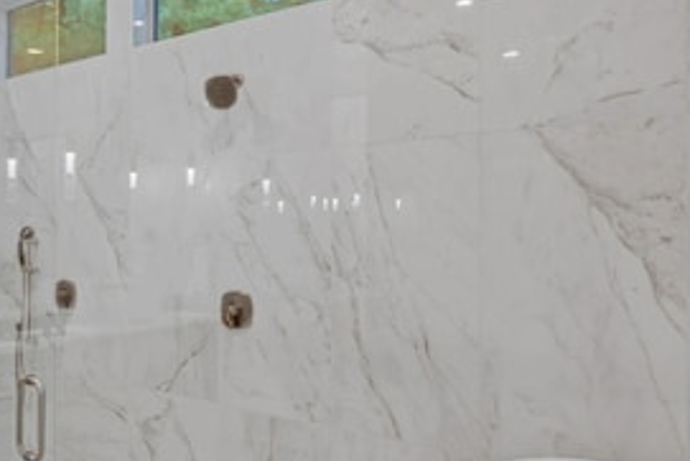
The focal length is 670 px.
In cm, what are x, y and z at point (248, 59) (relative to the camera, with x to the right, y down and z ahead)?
(-42, -69, 279)

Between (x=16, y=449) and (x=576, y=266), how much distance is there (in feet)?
5.64

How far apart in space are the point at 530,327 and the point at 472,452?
1.46 feet

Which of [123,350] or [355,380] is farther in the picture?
[123,350]

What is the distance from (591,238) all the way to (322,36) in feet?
3.84

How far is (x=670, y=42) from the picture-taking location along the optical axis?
2127 mm

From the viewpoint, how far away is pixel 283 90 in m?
2.71

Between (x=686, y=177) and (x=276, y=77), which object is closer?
(x=686, y=177)

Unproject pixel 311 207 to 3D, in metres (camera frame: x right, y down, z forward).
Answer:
(-0.15, -0.08, 2.62)

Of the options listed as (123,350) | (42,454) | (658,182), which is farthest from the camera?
(123,350)

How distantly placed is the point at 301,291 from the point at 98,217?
45.0 inches

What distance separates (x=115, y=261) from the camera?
3041 mm

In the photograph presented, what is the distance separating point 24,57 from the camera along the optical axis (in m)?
2.15

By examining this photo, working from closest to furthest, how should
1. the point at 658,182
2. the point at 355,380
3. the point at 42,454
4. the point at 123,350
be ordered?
the point at 42,454
the point at 658,182
the point at 355,380
the point at 123,350

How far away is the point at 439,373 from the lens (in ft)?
7.77

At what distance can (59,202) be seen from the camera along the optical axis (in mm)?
2953

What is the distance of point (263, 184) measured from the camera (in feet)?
8.94

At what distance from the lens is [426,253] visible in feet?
7.90

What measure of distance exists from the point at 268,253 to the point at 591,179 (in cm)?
113

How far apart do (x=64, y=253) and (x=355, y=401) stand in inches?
61.4

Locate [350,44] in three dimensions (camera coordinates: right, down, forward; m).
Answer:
(-0.02, -0.67, 2.58)

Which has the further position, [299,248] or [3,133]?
[299,248]

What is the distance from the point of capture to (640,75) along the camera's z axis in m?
2.15
